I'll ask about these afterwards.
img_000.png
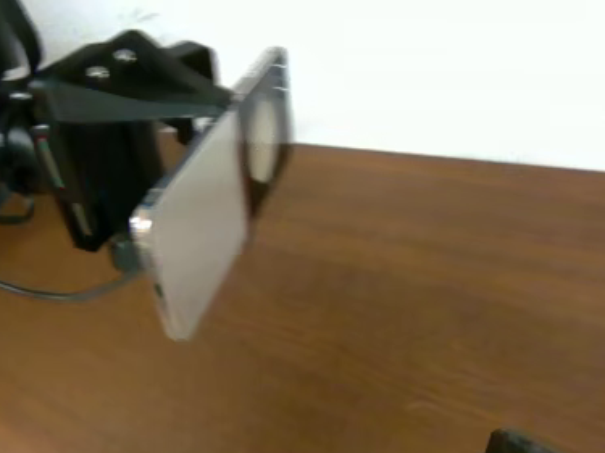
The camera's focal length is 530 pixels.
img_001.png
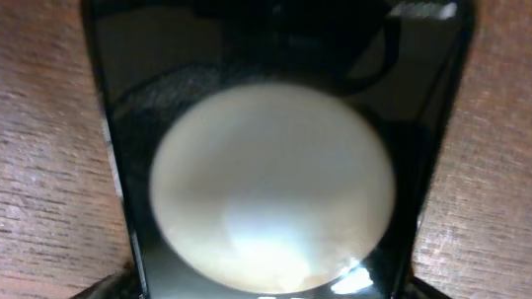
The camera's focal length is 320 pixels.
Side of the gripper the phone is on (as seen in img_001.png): right
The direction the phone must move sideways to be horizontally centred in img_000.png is right.
